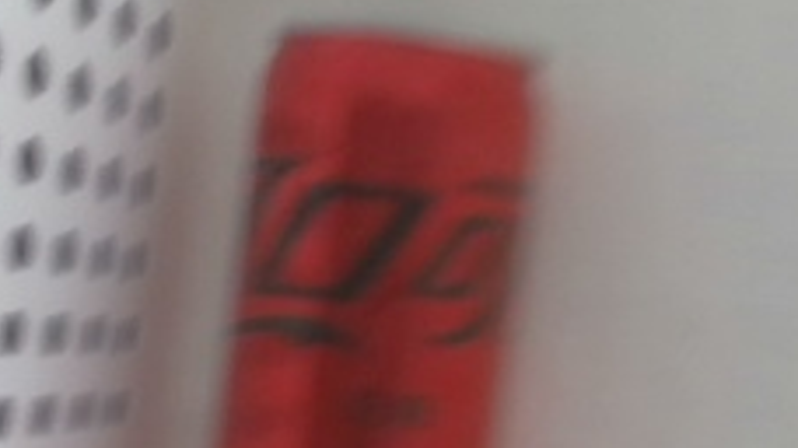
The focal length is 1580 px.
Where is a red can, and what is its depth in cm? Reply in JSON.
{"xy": [400, 117], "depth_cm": 25.4}
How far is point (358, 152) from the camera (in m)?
0.254
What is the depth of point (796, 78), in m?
0.307
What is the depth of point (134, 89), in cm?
30.5
